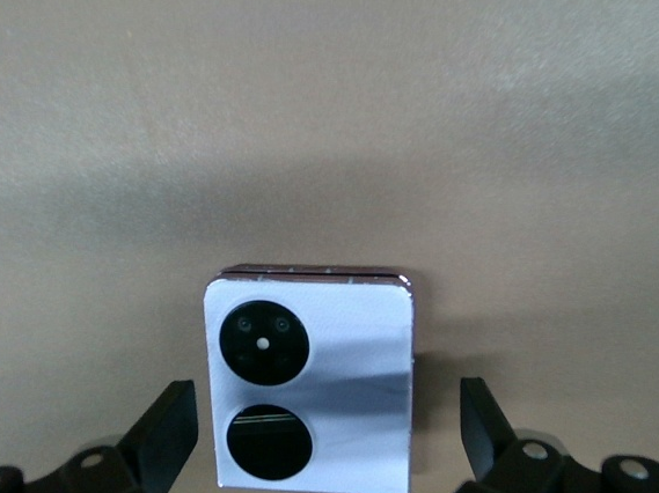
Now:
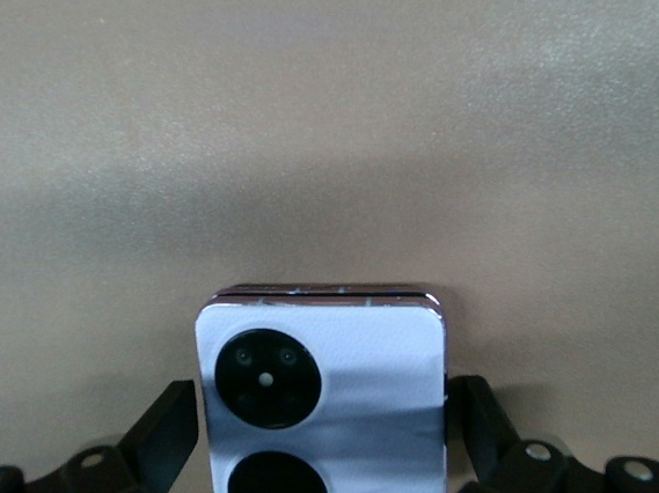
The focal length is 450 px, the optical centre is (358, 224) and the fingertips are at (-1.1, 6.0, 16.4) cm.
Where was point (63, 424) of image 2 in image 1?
[69, 392]
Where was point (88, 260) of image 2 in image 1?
[108, 240]
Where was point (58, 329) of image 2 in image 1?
[78, 300]
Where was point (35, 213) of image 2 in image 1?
[62, 197]
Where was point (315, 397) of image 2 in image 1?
[304, 358]
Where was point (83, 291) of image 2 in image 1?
[103, 267]
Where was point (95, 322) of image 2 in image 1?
[112, 294]
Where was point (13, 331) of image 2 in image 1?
[37, 301]
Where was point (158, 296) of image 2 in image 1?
[169, 273]
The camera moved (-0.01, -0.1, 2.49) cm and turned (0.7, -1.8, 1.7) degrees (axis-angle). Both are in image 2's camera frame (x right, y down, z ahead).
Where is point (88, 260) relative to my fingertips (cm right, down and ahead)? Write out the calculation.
Same point in image 1: (108, 240)
Lens distortion: small
Corrected for the turn = (108, 240) rotated by (-0.7, 1.8, -1.7) degrees = (127, 252)
Disparity in x = 127 - 88 = 39 px
Pixels from centre = 127 - 358 = -231 px
Depth = (focal length * move right - pixels from centre * move ahead) / disparity = (450 * (-0.01) - (-231) * 2.49) / 39 = (-4.5 - (-575.19)) / 39 = 570.69 / 39 = 14.6 cm
Right of the camera = (x - centre x) * depth / focal length = (88 - 358) * 14.6 / 450 = -8.8 cm
Down from the camera = (y - centre y) * depth / focal length = (260 - 224) * 14.6 / 450 = 1.2 cm
Offset = (right, down, depth) - fingertips = (-8.8, 1.2, 14.6) - (-1.1, 6.0, 16.4) = (-7.7, -4.8, -1.8) cm
If I closed now, would that point be between the fingertips? no
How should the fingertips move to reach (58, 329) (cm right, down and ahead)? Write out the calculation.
Same point in image 1: (78, 300)
Lens distortion: small
Corrected for the turn = (78, 300) rotated by (-0.7, 1.8, -1.7) degrees = (99, 312)
Disparity in x = 99 - 58 = 41 px
Pixels from centre = 99 - 358 = -259 px
Depth = (focal length * move right - pixels from centre * move ahead) / disparity = (450 * (-0.01) - (-259) * 2.49) / 41 = (-4.5 - (-644.91)) / 41 = 640.41 / 41 = 15.6 cm
Right of the camera = (x - centre x) * depth / focal length = (58 - 358) * 15.6 / 450 = -10.4 cm
Down from the camera = (y - centre y) * depth / focal length = (329 - 224) * 15.6 / 450 = 3.6 cm
Offset = (right, down, depth) - fingertips = (-10.4, 3.6, 15.6) - (-1.1, 6.0, 16.4) = (-9.3, -2.4, -0.8) cm
If I closed now, would that point be between the fingertips? no
